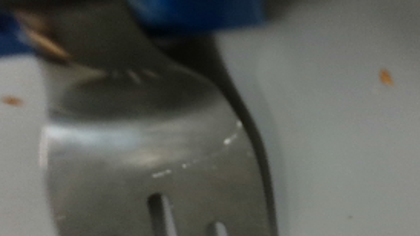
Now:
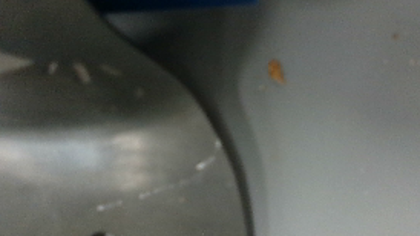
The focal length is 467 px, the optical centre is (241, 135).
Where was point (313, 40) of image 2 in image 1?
[412, 48]
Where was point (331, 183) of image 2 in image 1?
out of view
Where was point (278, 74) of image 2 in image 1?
[386, 78]
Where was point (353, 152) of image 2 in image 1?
out of view
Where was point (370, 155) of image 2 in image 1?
out of view
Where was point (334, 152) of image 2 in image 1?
out of view
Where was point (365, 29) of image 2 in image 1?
out of view
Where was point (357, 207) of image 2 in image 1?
out of view
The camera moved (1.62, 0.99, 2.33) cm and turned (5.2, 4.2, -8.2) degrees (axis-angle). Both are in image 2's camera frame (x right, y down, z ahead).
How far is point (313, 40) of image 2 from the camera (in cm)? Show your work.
In image 1: (412, 48)
Lens distortion: small
Corrected for the turn = (412, 48) rotated by (-5.2, -4.2, 8.2) degrees = (380, 115)
Parallax in y = 115 - 40 = 75 px
Pixels from centre = 115 - 135 = -20 px
Depth = (focal length * move down - pixels from centre * move ahead) / parallax = (467 * 0.99 - (-20) * 2.33) / 75 = (462.33 - (-46.6)) / 75 = 508.93 / 75 = 6.8 cm
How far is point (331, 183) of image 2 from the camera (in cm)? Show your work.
In image 1: out of view, so can't triangulate
Depth ~ 7.2 cm
